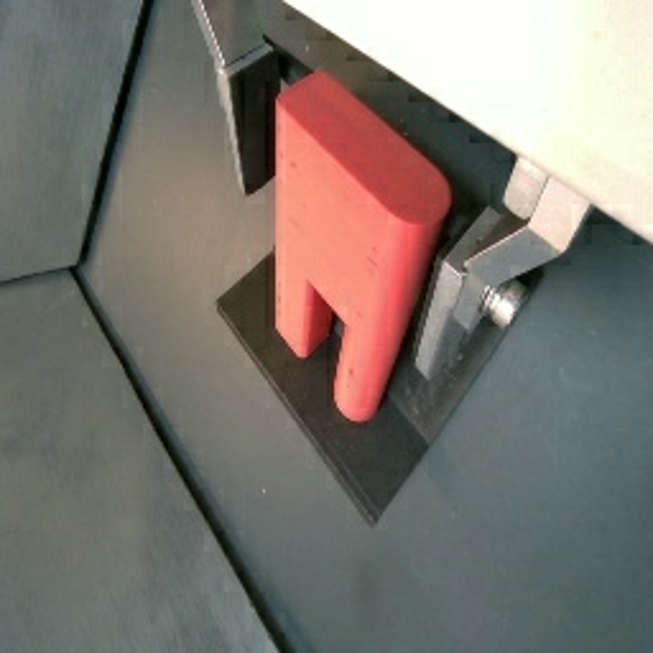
I'd like to know the distance between the surface at x=103, y=70 and the surface at x=264, y=243. (in centimetres) Number only. 16.9
nearer the camera? the surface at x=52, y=600 or the surface at x=613, y=381 surface at x=613, y=381
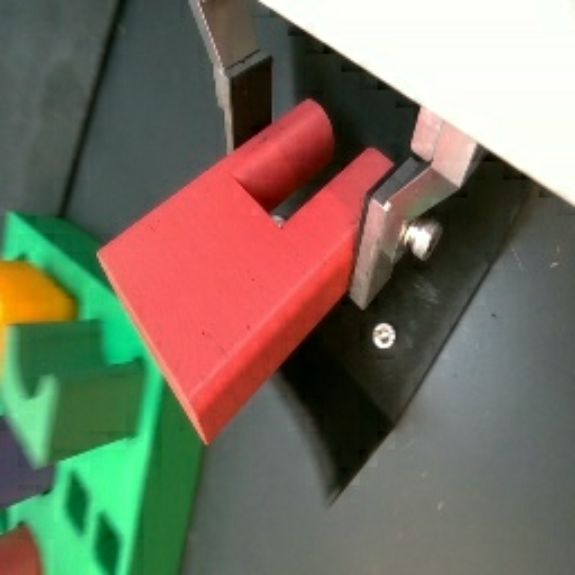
I'd like to know the distance between the surface at x=320, y=21 and the surface at x=138, y=140. (in centimetres) Number only. 25.3
nearer the camera? the surface at x=560, y=333 or the surface at x=138, y=140 surface at x=560, y=333
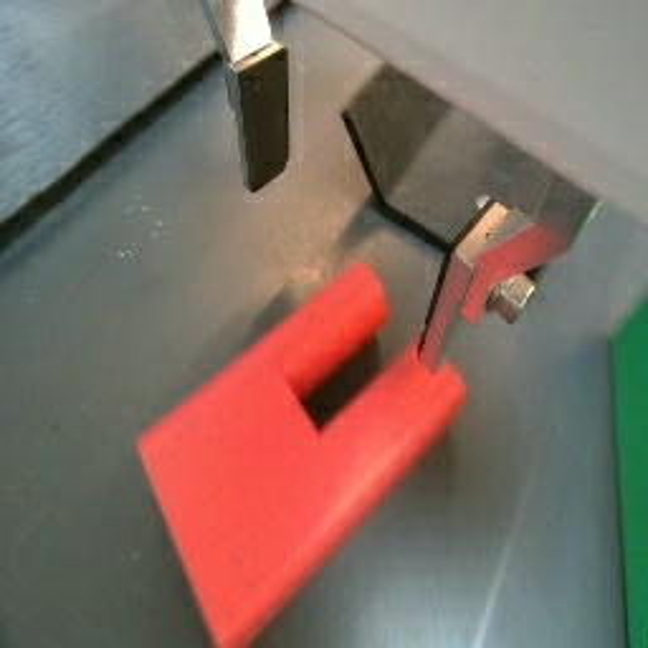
I'd like to know the distance between the surface at x=148, y=302 and the surface at x=512, y=591. (in centimetres) Number only. 17.3
nearer the camera? the surface at x=36, y=264 or the surface at x=335, y=340 surface at x=335, y=340
